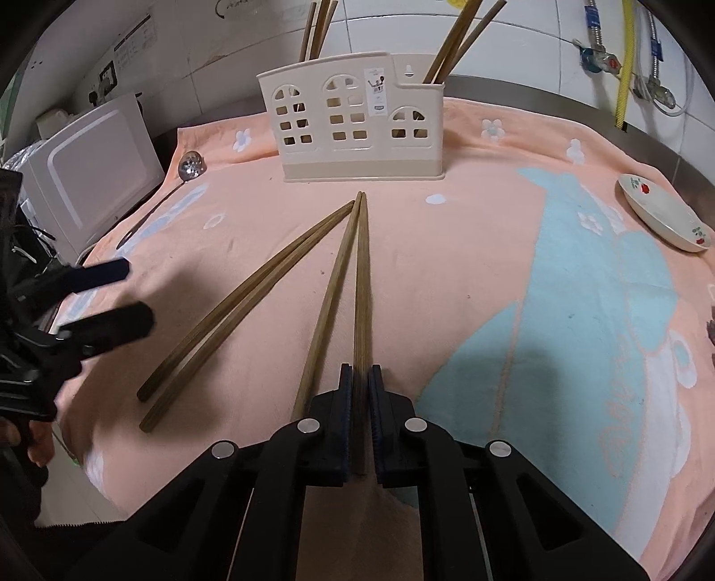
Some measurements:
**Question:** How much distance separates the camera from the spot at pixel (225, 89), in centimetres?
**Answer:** 35.9 cm

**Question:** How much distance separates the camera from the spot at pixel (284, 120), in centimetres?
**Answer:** 24.5 cm

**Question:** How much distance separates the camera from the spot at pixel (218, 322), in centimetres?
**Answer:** 16.8 cm

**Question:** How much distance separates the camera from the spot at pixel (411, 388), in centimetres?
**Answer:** 12.5 cm

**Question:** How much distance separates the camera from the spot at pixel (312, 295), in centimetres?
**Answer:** 17.3 cm

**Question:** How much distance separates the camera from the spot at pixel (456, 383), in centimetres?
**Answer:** 12.3 cm

